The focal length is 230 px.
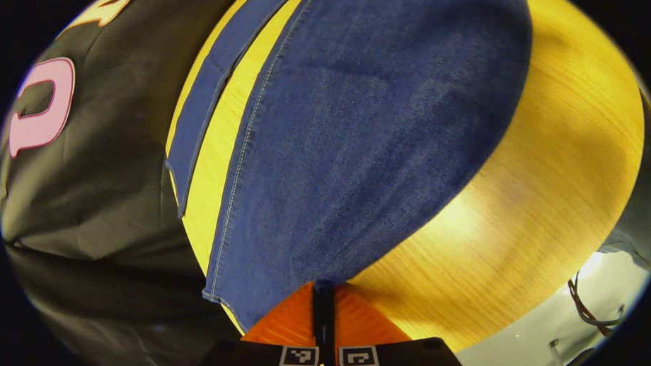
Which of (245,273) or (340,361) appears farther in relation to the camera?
(245,273)

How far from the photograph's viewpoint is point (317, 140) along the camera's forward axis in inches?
5.66

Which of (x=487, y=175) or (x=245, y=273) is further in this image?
(x=245, y=273)

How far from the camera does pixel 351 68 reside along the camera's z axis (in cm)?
12.7

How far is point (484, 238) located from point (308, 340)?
90mm

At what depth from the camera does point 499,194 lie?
0.253 ft

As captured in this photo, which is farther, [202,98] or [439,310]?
[202,98]

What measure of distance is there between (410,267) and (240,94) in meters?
0.260

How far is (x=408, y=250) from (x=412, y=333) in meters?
0.059

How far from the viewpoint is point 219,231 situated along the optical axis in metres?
0.238

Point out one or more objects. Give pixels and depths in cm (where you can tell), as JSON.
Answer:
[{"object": "wooden table", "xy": [557, 168]}, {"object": "jeans", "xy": [373, 111], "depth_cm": 11.6}]

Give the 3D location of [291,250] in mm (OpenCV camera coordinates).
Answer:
(-25, 56, 158)

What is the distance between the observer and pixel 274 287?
0.171m

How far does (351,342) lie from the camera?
0.223 feet

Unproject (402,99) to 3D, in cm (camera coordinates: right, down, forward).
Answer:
(3.9, -4.8, 10.2)

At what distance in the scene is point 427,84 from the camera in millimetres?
91

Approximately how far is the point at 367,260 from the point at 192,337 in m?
0.705

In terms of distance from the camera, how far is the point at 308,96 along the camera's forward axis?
0.151m
